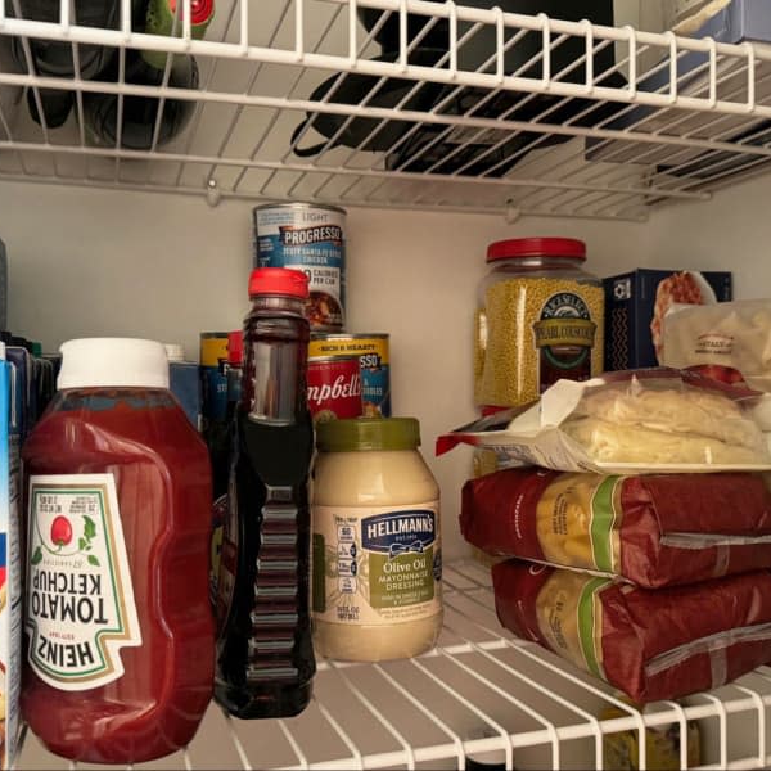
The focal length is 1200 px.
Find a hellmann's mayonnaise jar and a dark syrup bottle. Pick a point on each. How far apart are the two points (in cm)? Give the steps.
Hellmann's mayonnaise jar: pixel (375, 541), depth ≈ 81.5 cm
Dark syrup bottle: pixel (269, 514), depth ≈ 76.9 cm
Offset across the image ≈ 7.2 cm
Depth offset = 81.5 - 76.9 = 4.6 cm
Distance = √(offset across the image² + depth offset²) = √(7.2² + 4.6²) = 8.5 cm
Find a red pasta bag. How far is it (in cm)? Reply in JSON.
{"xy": [627, 522], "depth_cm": 78.1}
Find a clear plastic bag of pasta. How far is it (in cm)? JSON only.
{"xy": [639, 425], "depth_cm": 82.1}
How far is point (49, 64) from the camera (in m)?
0.830
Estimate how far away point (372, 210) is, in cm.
111.6
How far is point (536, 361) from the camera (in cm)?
103.6
